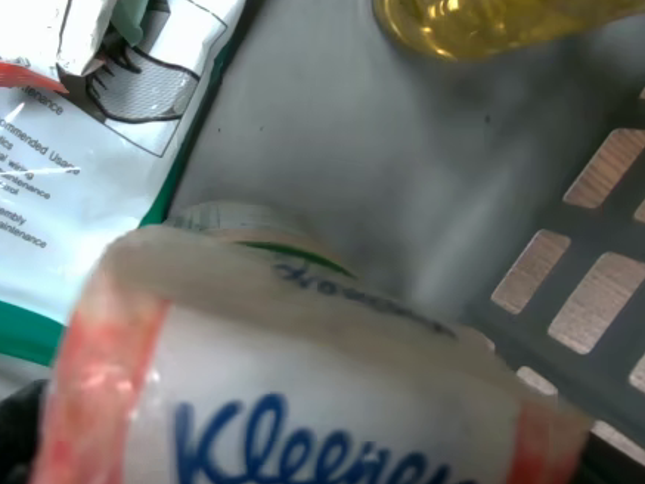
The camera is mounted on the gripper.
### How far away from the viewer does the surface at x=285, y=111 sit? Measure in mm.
143 millimeters

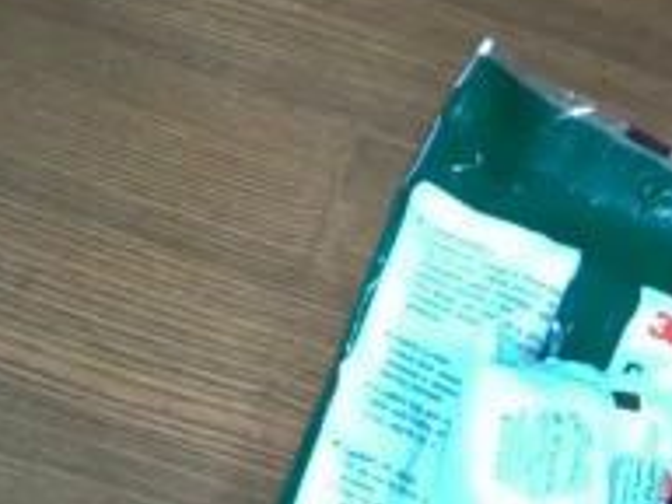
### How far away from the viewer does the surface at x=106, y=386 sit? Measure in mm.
318 millimeters

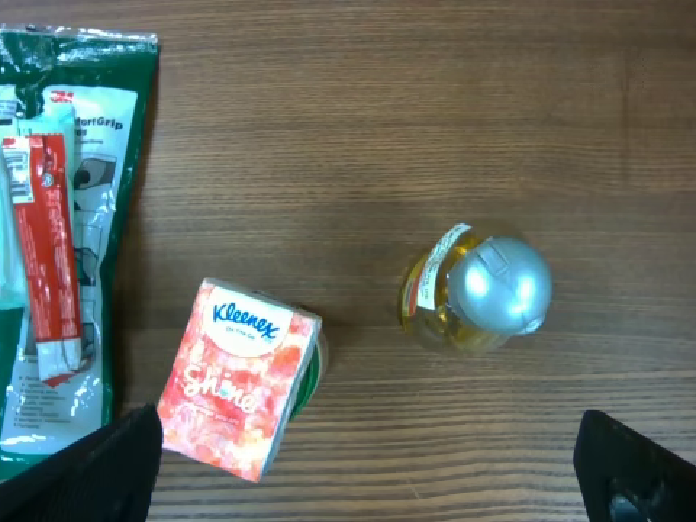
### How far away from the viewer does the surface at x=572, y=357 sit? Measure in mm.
302 millimeters

